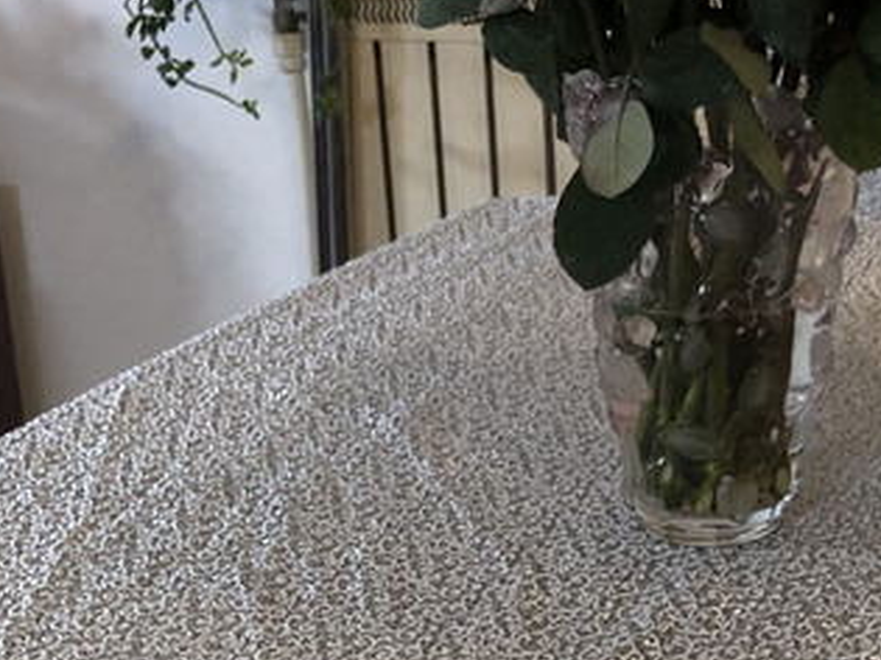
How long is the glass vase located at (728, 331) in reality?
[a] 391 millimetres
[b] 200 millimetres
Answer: b
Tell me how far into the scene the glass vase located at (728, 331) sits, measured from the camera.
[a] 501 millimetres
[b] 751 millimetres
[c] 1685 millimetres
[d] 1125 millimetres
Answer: d
